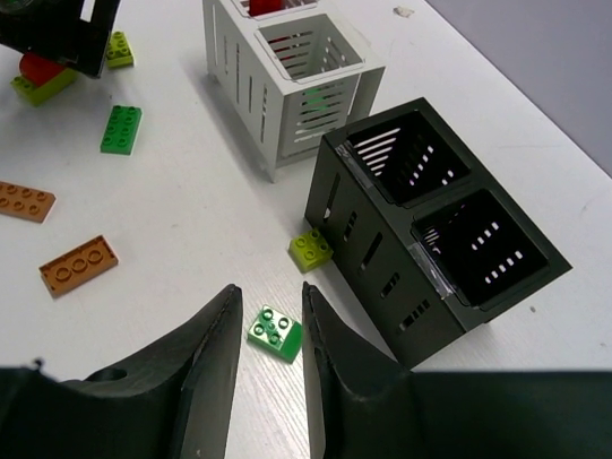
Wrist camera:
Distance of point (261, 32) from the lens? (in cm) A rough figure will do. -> 43 cm.
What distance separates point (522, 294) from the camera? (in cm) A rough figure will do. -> Maybe 31 cm.
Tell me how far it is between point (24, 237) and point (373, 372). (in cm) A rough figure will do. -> They're about 45 cm apart.
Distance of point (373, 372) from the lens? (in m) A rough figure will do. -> 0.08 m from the camera.
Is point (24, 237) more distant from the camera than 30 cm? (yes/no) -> Yes.
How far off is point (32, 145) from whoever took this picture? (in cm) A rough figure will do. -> About 48 cm from the camera.
